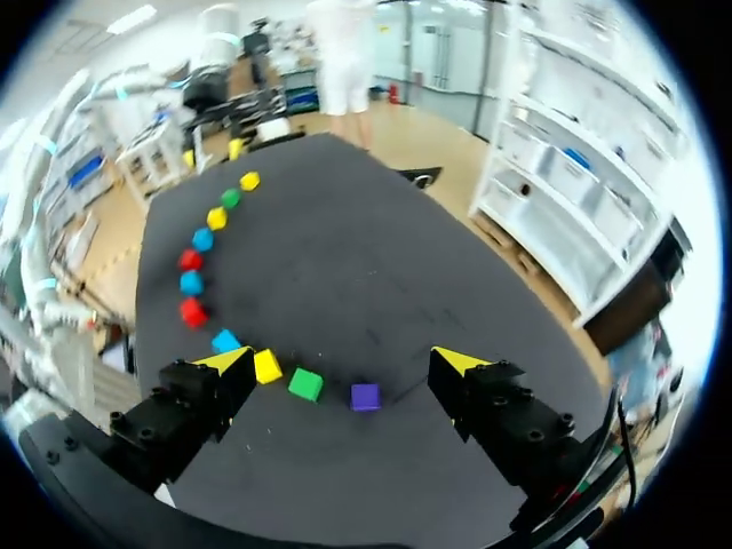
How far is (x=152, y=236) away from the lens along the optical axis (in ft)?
1.515

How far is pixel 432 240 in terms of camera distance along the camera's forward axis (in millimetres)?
436

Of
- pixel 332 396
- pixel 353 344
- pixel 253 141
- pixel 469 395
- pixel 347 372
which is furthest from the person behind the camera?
pixel 253 141

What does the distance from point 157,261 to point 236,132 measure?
32.4cm

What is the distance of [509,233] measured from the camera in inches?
57.10

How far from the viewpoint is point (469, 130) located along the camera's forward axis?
3.080m

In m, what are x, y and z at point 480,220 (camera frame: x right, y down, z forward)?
(0.955, -0.341, 1.572)

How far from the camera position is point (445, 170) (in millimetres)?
2137

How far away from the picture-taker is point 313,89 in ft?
11.248

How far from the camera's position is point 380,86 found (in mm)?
4129

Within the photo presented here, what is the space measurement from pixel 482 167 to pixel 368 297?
2.648 meters

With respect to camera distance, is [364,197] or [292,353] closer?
[292,353]

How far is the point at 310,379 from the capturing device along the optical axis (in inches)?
10.04

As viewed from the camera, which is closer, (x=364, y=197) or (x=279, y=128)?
(x=364, y=197)

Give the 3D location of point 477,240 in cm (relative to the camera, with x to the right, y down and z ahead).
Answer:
(25.4, -5.2, 43.7)

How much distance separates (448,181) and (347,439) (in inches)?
87.87

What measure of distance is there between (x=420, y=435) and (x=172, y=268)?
52.0cm

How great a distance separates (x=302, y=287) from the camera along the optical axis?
1.221 feet

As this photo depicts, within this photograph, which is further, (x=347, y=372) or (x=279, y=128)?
(x=279, y=128)

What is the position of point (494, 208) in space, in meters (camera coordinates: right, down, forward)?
(1.011, -0.408, 1.452)

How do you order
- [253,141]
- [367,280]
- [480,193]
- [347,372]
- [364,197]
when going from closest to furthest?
[347,372], [367,280], [364,197], [480,193], [253,141]

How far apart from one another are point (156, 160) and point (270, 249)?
4109 millimetres
